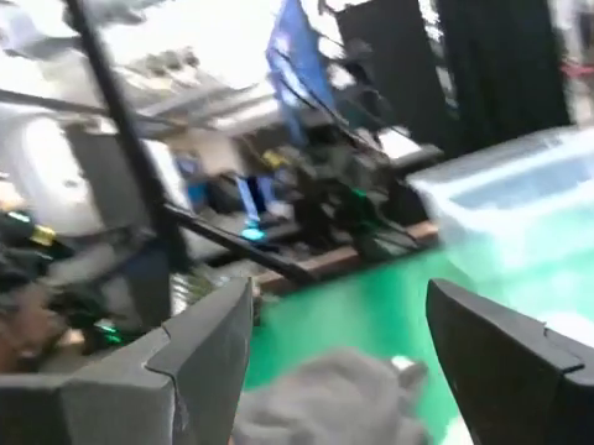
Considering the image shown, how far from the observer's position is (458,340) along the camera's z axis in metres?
0.09

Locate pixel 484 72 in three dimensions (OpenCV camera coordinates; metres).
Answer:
(0.984, -0.789, 2.080)

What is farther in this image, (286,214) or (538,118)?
(538,118)

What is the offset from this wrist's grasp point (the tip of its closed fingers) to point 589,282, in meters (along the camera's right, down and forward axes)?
(0.275, 0.040, 0.276)

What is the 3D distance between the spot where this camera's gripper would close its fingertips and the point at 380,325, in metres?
0.45

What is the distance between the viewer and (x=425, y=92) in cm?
224.4

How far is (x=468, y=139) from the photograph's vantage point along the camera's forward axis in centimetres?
224.4

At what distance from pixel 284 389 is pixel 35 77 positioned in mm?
4005

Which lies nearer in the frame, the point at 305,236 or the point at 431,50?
the point at 305,236

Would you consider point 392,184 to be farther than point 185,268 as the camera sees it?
Yes

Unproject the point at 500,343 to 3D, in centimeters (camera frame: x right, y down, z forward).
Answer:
(3.7, 2.2, 7.1)

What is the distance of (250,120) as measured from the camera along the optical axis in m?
4.74

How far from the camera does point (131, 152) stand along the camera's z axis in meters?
0.73

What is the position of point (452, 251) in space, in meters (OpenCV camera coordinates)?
(0.240, 0.045, 0.615)

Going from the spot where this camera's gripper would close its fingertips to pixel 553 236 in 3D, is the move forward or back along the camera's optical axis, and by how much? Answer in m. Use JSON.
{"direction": "forward", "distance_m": 0.264}

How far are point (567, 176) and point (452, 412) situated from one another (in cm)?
38.5

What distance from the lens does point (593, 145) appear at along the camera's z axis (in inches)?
20.48

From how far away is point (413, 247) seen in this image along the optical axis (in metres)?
0.76

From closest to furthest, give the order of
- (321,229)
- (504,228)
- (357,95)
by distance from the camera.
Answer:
(504,228), (321,229), (357,95)

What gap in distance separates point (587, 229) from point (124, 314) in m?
1.00

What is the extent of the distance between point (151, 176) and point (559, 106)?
2.00 meters

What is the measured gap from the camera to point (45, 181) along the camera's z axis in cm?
331.1

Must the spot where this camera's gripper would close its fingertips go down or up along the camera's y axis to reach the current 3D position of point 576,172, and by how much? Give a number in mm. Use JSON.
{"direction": "up", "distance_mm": 87}

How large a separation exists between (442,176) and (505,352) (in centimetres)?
57.7

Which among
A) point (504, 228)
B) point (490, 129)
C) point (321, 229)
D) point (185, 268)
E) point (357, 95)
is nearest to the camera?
point (504, 228)

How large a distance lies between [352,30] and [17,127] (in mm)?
2736

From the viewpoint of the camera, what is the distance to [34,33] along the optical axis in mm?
3300
